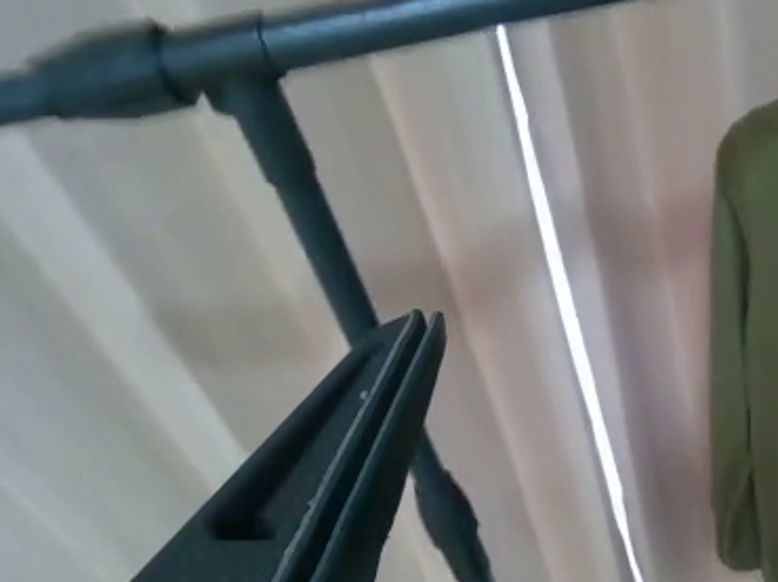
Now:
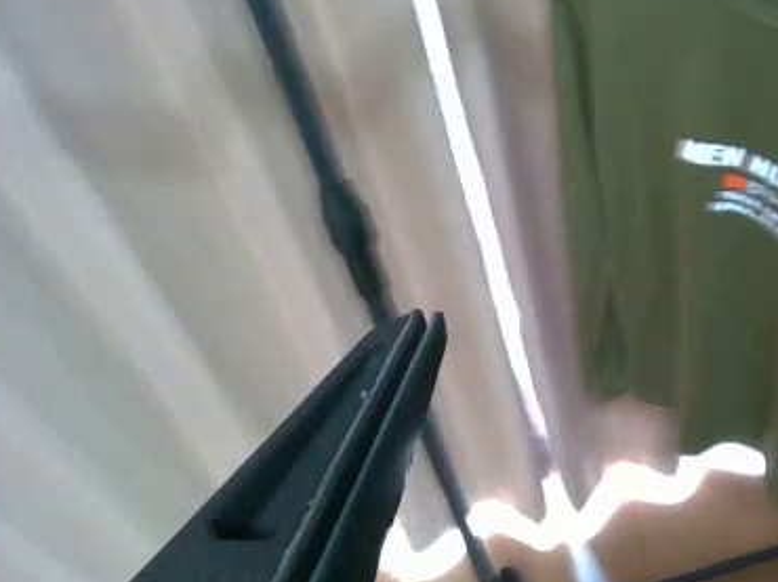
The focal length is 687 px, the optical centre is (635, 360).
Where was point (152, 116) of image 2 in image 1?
[263, 309]
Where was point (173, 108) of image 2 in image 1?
[283, 301]
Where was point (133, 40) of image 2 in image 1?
[248, 244]
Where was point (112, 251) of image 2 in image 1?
[222, 426]
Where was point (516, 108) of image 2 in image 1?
[631, 290]
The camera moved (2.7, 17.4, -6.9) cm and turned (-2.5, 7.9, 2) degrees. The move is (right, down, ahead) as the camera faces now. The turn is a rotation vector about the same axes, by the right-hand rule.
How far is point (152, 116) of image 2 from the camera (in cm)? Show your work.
Same point in image 1: (263, 309)
Lens distortion: small
With the camera's turn undone = (263, 309) rotated by (2.5, -7.9, -2) degrees = (125, 289)
Parallax in y = 289 - 116 = 173 px
Pixels from centre = 289 - 360 = -71 px
Depth = (focal length * move down - pixels from centre * move ahead) / parallax = (687 * 17.4 - (-71) * (-6.9)) / 173 = (11953.8 - 489.9) / 173 = 11463.9 / 173 = 66.3 cm
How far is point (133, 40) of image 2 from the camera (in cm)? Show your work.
Same point in image 1: (248, 244)
Lens distortion: small
With the camera's turn undone = (248, 244) rotated by (2.5, -7.9, -2) degrees = (103, 217)
Parallax in y = 217 - 40 = 177 px
Pixels from centre = 217 - 360 = -143 px
Depth = (focal length * move down - pixels from centre * move ahead) / parallax = (687 * 17.4 - (-143) * (-6.9)) / 177 = (11953.8 - 986.7) / 177 = 10967.1 / 177 = 62.0 cm
